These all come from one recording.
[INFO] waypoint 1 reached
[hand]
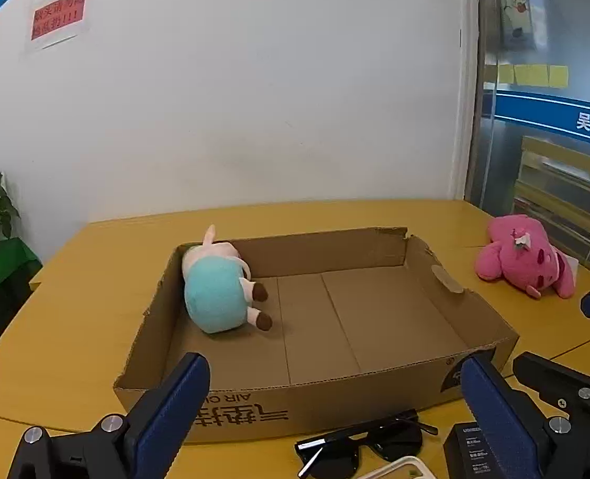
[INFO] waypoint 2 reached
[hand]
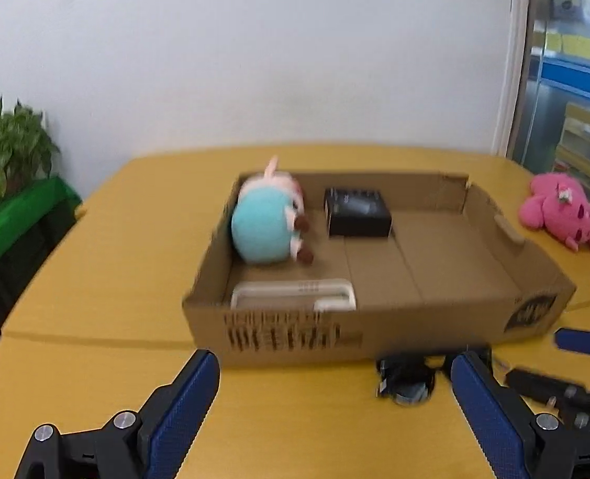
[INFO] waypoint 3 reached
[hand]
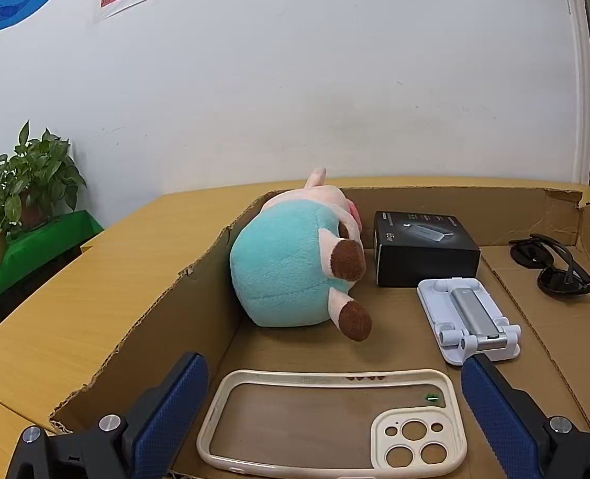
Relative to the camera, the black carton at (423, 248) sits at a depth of 278 mm.
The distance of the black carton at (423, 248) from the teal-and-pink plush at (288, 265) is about 137 mm.
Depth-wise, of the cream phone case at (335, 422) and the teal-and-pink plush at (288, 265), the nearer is the cream phone case.
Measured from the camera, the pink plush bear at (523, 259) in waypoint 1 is 484 mm away.
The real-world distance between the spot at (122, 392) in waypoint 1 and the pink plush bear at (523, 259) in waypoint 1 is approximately 642 mm.
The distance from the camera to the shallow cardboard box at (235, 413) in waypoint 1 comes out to 262 mm.
